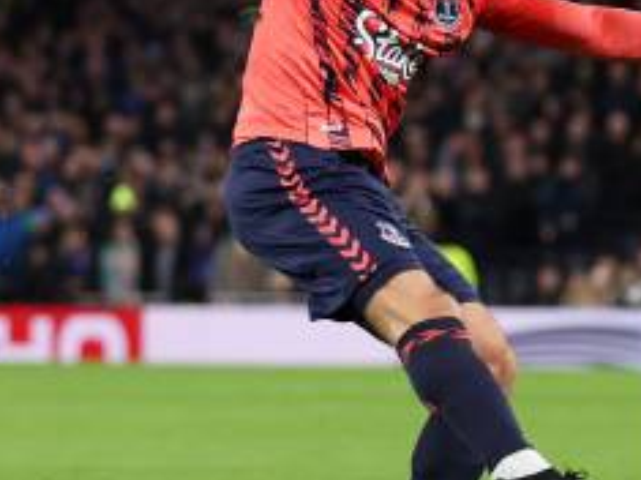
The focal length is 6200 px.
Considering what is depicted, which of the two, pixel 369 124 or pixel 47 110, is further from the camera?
pixel 47 110

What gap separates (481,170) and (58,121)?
7.45 metres

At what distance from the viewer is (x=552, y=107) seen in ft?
221

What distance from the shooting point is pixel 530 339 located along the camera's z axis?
2454 inches

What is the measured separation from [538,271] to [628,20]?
46.6m

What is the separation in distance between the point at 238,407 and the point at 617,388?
23.5 ft

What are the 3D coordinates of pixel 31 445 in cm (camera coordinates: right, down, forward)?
(-180, 128, 3863)

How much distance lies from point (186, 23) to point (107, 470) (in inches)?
1603

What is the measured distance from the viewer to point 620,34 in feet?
60.9

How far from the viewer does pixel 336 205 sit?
17349mm

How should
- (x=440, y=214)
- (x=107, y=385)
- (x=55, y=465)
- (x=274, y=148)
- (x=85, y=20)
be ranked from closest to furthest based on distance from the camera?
(x=274, y=148)
(x=55, y=465)
(x=107, y=385)
(x=440, y=214)
(x=85, y=20)

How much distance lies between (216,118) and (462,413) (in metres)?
54.0

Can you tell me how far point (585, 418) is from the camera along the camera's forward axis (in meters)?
45.4

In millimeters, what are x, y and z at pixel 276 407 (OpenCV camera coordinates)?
(-338, 1301, 48096)

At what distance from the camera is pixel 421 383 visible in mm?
17078

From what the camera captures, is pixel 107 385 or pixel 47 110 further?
pixel 47 110

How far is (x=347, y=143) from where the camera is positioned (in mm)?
17614

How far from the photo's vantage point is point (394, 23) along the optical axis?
1778 centimetres

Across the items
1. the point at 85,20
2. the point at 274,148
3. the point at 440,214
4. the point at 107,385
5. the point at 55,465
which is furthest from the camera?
the point at 85,20

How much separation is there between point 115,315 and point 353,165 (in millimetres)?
46884

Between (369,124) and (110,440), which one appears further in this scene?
(110,440)

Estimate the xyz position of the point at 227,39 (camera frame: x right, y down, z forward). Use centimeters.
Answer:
(-109, -237, 7318)

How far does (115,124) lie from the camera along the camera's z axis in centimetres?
7059
